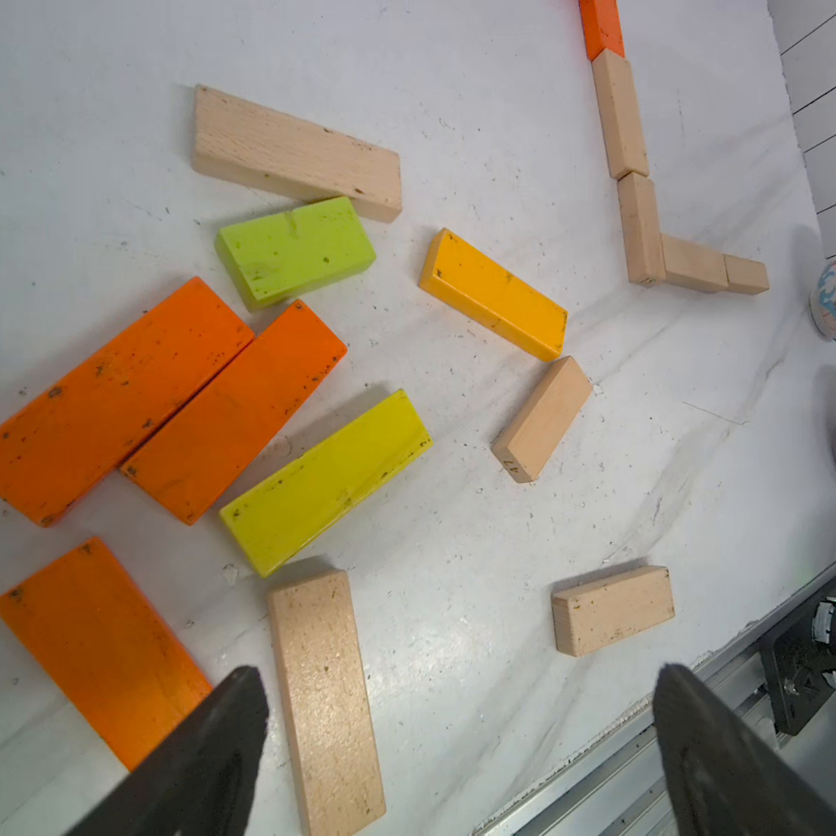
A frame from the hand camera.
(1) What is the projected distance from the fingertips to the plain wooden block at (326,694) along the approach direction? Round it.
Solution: 2 inches
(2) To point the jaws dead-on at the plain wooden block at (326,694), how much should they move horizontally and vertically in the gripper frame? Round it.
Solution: left 2 inches and down 3 inches
